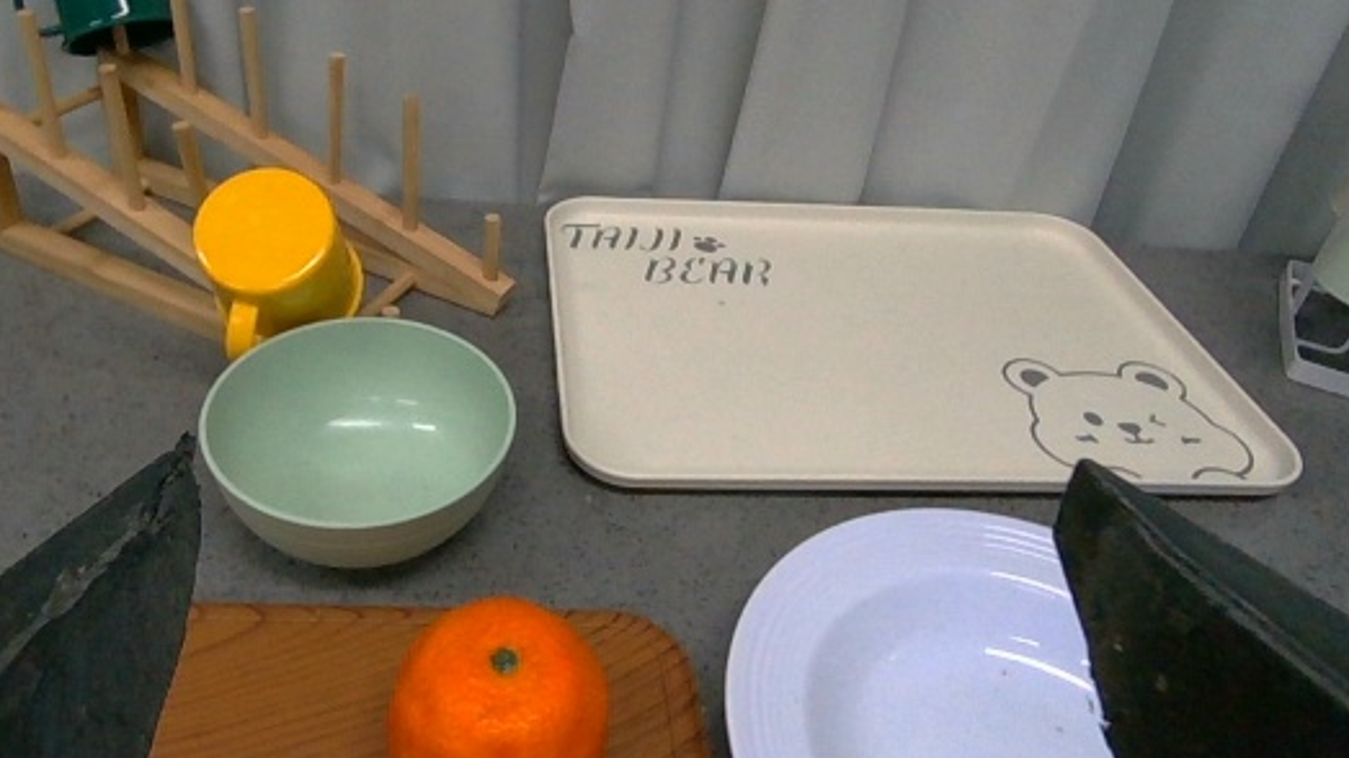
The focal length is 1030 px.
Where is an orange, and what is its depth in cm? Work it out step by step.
Pixel: (499, 723)
Endpoints: (388, 727), (607, 727)
Span in the image = 607 - 388 = 219 px
Real span: about 6.8 cm
Depth = focal length * real span / span in the image = 1030 * 6.8 / 219 = 32.0 cm
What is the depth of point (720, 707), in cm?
40.0
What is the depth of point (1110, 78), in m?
0.676
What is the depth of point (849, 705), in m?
0.392
